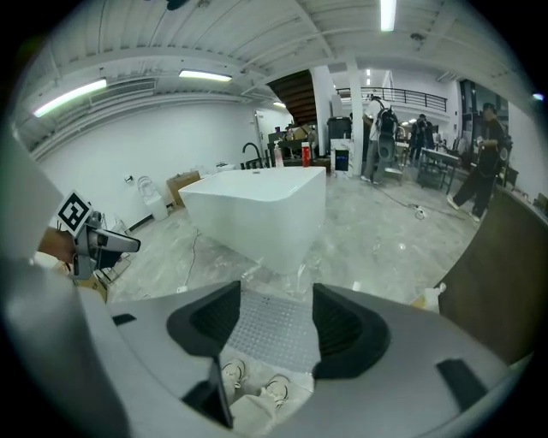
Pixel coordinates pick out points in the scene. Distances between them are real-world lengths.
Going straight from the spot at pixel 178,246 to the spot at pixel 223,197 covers 43.9 inches.
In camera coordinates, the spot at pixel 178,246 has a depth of 52.2 inches.
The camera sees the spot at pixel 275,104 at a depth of 179.4 inches.
